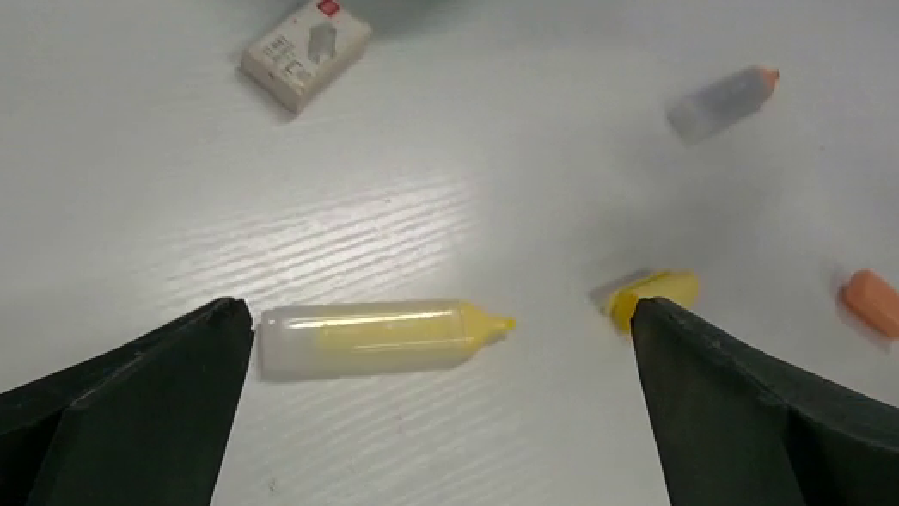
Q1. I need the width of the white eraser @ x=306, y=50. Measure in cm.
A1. approx. 3.2 cm

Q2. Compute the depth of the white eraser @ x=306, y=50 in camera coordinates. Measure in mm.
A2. approx. 288 mm

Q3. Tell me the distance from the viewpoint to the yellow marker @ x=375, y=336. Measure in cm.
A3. approx. 25.3 cm

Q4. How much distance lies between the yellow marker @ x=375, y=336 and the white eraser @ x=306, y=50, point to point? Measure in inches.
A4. approx. 5.0 in

